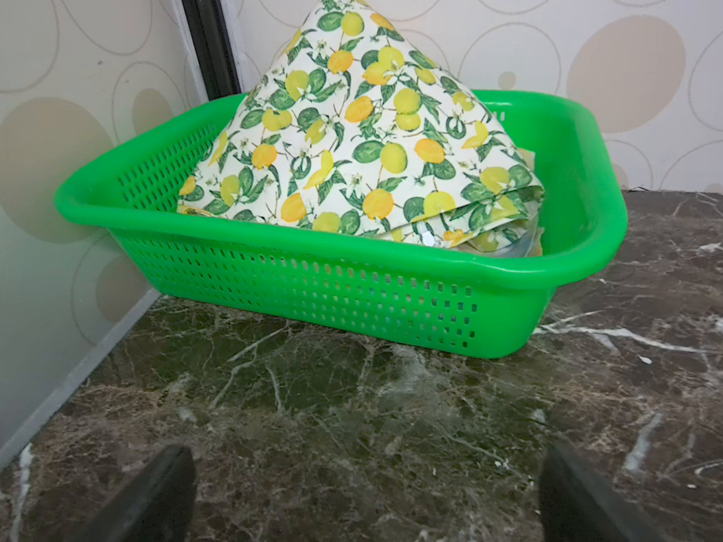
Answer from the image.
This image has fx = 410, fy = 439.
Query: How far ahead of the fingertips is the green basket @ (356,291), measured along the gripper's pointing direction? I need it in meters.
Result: 0.140
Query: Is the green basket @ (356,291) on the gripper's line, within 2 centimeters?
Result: no
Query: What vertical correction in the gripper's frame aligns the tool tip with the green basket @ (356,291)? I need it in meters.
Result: down 0.045
